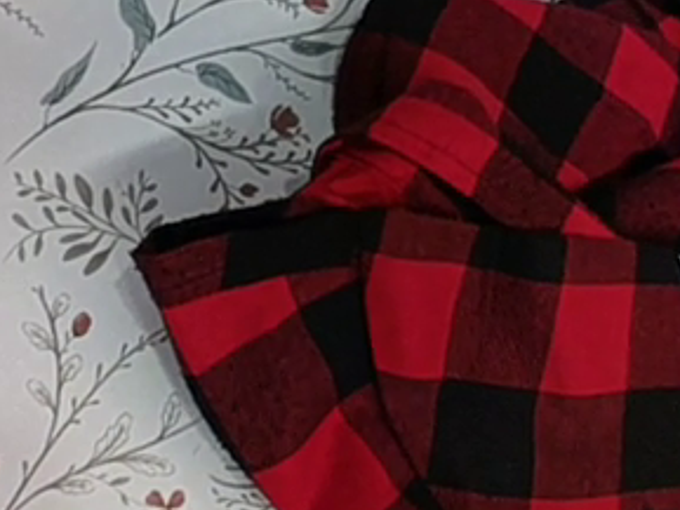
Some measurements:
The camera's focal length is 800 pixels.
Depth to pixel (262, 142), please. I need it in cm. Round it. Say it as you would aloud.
twenty-eight centimetres
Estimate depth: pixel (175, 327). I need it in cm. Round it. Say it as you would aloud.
twenty-two centimetres
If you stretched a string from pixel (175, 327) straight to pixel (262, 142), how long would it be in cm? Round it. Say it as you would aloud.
nine centimetres
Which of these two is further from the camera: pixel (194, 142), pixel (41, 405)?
pixel (194, 142)
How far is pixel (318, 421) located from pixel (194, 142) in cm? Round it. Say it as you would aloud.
ten centimetres
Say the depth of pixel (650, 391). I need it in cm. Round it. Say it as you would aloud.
twenty-seven centimetres
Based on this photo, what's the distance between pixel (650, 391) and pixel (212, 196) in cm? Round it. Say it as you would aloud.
seventeen centimetres
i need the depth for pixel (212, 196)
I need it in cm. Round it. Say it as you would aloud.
twenty-seven centimetres
